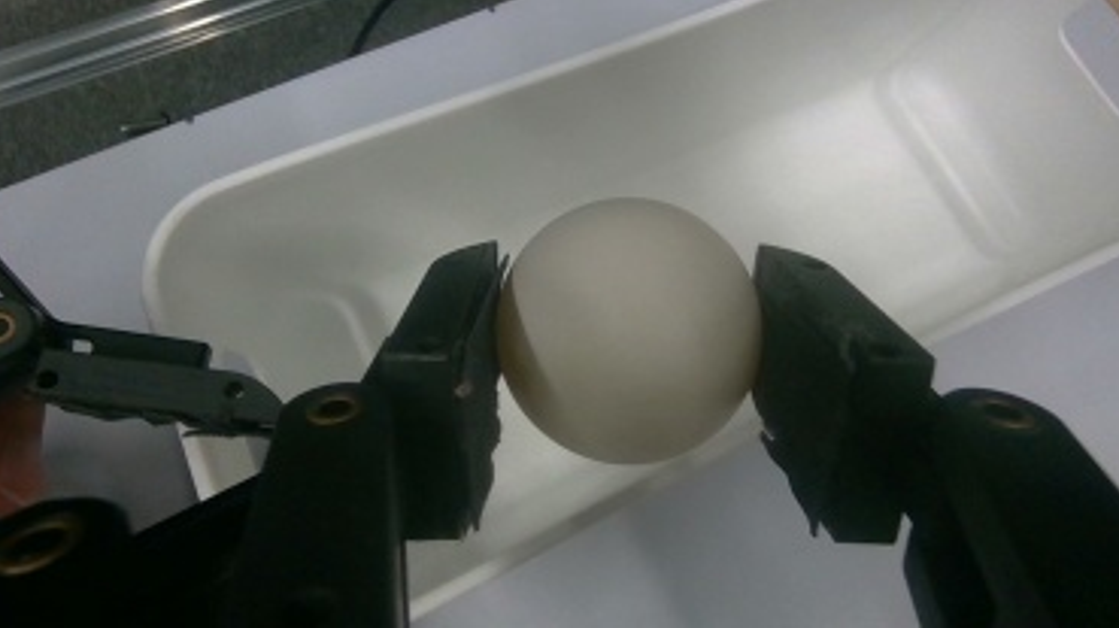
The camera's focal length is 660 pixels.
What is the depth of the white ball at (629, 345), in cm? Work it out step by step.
Real size: about 3.7 cm
Edges: (629, 201), (629, 462)
Apparent size = 462 - 201 = 261 px
Depth = focal length * real size / apparent size = 660 * 3.7 / 261 = 9.4 cm
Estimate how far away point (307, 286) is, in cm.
20.8
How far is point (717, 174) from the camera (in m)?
0.252
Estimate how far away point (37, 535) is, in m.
0.057
